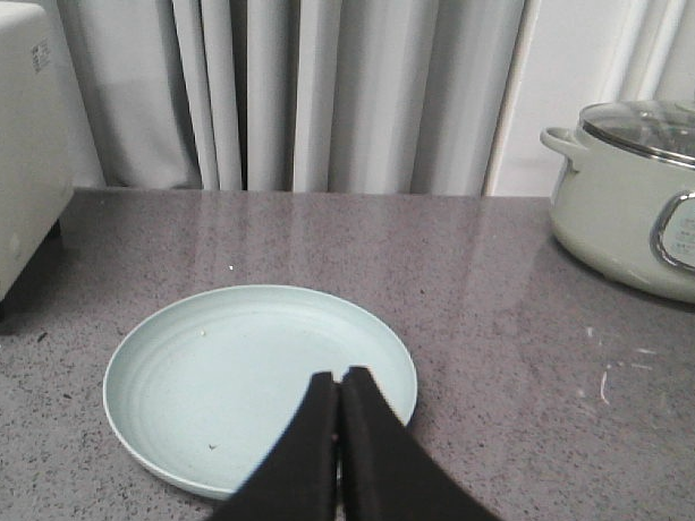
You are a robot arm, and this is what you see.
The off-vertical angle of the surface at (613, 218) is 2°.
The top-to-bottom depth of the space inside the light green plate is 0.022 m.
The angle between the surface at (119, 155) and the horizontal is 89°.
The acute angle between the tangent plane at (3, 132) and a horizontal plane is 90°.
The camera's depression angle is 28°.
